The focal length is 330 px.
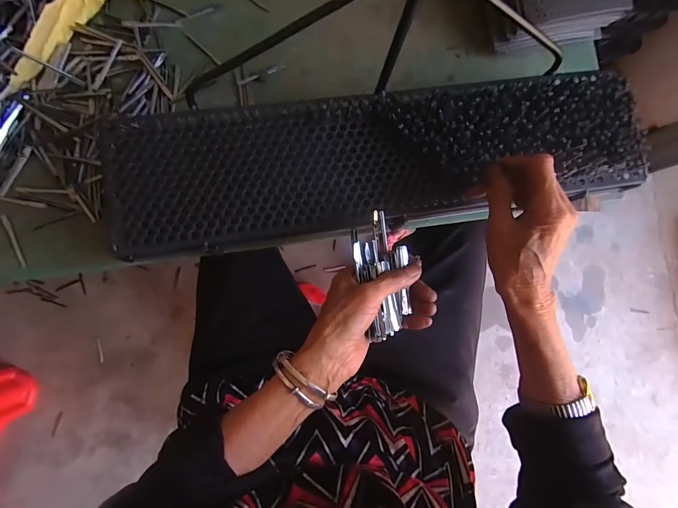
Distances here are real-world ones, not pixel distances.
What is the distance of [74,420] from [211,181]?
3.283ft

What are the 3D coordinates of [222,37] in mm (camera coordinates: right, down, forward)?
(-153, -285, 440)

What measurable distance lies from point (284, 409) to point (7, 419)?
3.383 ft

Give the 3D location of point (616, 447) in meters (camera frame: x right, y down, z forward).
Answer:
(0.974, 0.679, 1.162)

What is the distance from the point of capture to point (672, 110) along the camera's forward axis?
1059mm

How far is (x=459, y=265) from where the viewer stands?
0.515 meters

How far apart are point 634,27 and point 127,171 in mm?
1363

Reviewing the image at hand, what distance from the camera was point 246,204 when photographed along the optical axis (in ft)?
1.177

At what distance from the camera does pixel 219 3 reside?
0.448 m

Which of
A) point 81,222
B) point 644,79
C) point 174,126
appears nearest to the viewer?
point 174,126

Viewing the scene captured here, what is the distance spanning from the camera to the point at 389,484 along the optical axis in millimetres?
267

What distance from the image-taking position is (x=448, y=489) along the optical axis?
335 mm

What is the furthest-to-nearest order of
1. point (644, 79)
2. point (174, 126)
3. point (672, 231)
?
point (672, 231) > point (644, 79) > point (174, 126)

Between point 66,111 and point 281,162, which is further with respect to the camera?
point 66,111

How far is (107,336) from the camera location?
949 mm

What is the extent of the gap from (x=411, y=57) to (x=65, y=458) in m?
1.294

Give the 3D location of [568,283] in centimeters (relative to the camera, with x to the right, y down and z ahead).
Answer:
(78.6, 10.2, 113.7)

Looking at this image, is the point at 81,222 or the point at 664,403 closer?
the point at 81,222

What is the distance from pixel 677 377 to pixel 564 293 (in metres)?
0.495

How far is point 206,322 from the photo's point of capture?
0.476 metres

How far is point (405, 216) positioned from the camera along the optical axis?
36.7cm

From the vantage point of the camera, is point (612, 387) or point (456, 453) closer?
point (456, 453)

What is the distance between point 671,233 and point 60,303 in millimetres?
2016
